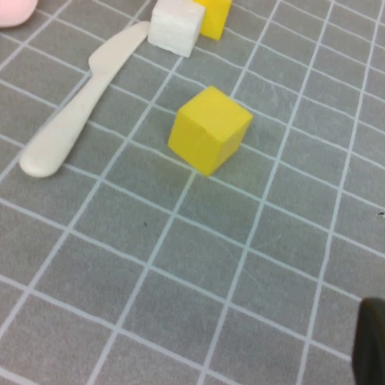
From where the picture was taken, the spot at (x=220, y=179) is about 31.8 cm away.
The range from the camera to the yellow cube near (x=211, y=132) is 29.2 cm.
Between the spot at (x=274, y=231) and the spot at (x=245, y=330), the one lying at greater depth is the spot at (x=274, y=231).
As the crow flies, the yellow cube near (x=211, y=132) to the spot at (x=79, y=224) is 9.5 cm.
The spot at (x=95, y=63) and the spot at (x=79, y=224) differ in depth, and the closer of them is the spot at (x=79, y=224).
